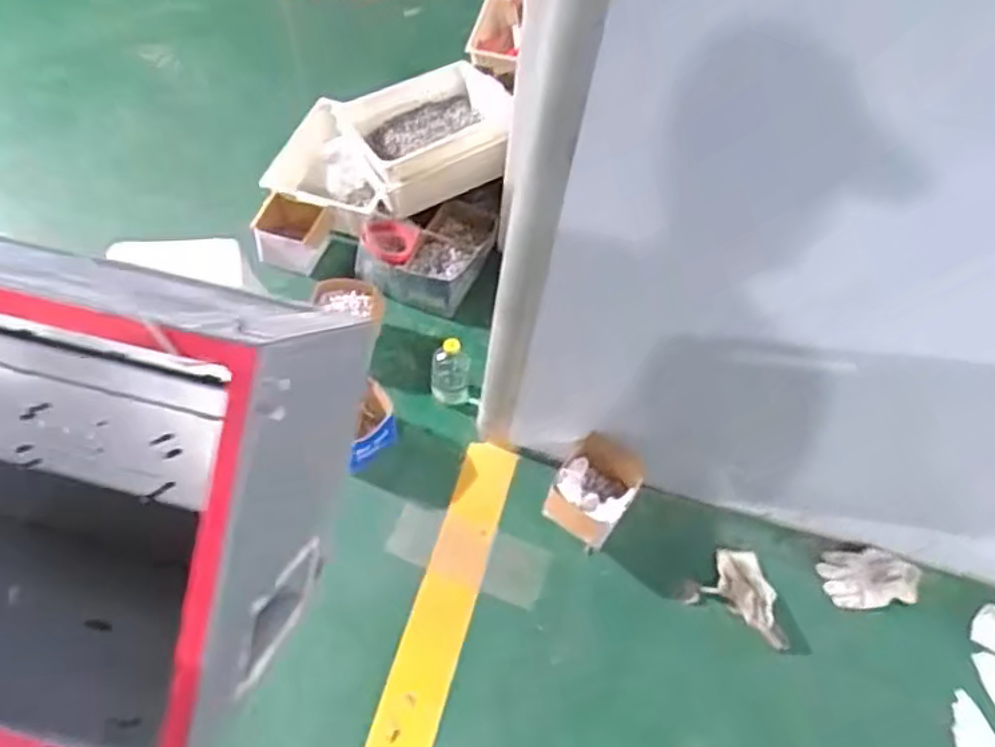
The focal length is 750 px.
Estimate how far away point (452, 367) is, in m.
1.52
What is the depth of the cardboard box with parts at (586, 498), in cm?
142.2
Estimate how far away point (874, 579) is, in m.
1.41
